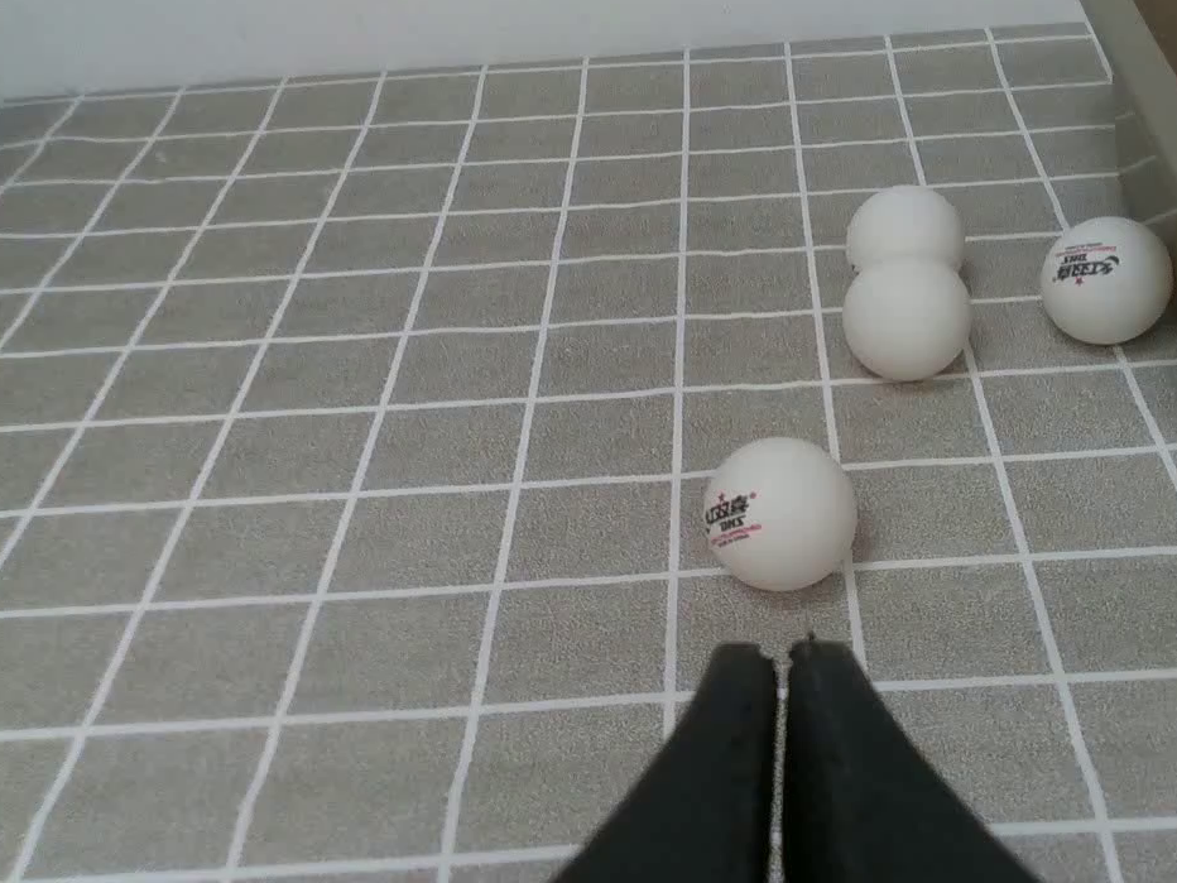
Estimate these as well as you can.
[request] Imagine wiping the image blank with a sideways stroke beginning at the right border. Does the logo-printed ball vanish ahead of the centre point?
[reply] yes
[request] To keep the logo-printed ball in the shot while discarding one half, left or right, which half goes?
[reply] left
